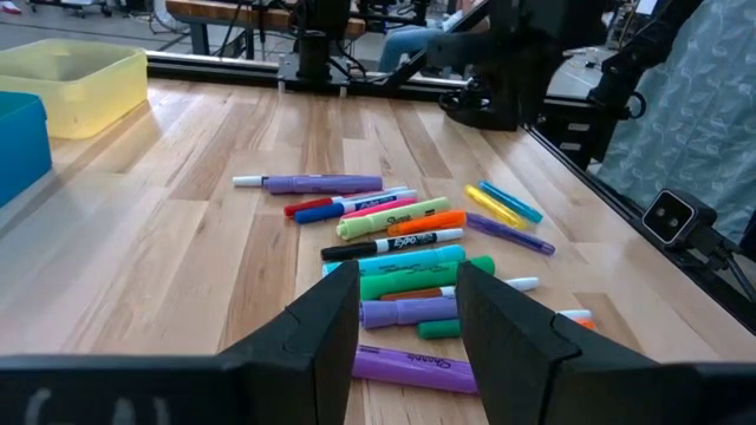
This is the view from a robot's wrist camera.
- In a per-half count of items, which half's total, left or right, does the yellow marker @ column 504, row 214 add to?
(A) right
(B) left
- (A)
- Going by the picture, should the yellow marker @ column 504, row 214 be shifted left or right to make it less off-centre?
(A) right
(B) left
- (B)
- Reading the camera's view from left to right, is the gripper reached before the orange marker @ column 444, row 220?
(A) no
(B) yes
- (B)
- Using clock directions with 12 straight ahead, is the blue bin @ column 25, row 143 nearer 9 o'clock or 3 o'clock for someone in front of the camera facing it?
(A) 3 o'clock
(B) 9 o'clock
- (A)
